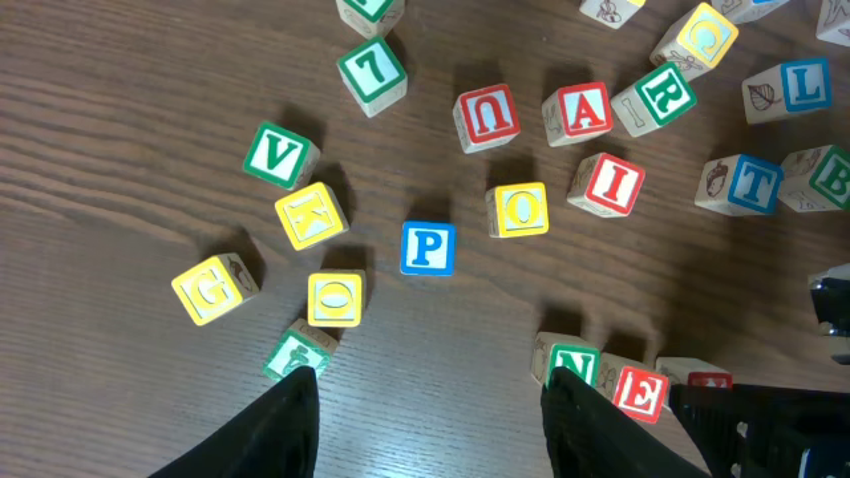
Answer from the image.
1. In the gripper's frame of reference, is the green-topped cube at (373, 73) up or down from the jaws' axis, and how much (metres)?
The gripper's vertical error to the green-topped cube at (373, 73), expressed in its own frame, is 0.049 m up.
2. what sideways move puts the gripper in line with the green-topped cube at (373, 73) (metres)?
Approximately 0.030 m to the left.
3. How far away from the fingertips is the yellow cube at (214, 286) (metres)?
It's 0.186 m.
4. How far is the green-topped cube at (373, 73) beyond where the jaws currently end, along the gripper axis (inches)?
Close to 7.4 in.
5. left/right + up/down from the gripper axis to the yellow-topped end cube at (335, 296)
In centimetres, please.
Shift 5.1 cm to the left and 6.4 cm down.
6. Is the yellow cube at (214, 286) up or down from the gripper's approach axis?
For pointing at the yellow cube at (214, 286), the required vertical shift in the gripper's frame is down.
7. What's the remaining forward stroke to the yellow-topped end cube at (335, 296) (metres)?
0.133 m more.
